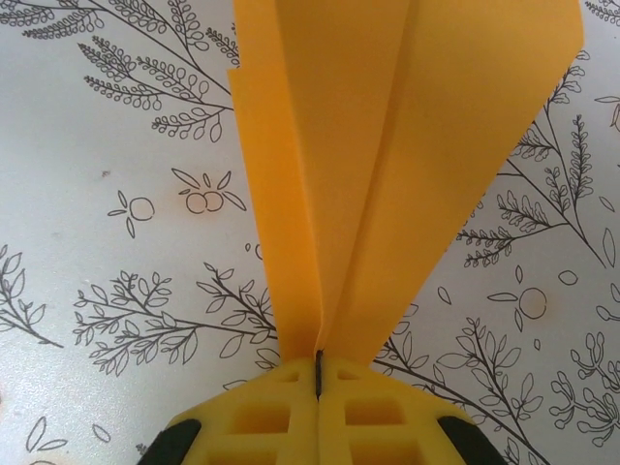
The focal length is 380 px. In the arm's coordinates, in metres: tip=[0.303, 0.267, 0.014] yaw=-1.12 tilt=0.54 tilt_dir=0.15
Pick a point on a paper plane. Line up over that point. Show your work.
Paper plane: pixel (387, 145)
Where the gripper would land: (315, 373)
Gap right in the image ≈ 0.019 m
Gap up in the image ≈ 0.058 m
Image right, in the arm's axes = (cos(yaw), sin(yaw)) = (cos(-1.12), sin(-1.12)) = (0.436, -0.900)
Image up, in the arm's axes = (-sin(yaw), cos(yaw)) = (0.900, 0.436)
Move = gap right * image right + gap up * image up = 0.019 * (0.436, -0.900) + 0.058 * (0.900, 0.436) = (0.060, 0.008) m
New position = tip + move = (0.303, 0.267) + (0.060, 0.008) = (0.363, 0.275) m
Distance to move = sqrt(0.060^2 + 0.008^2) = 0.061 m
Lined up before moving (within 0.02 m)? 0.061 >= 0.02, so no
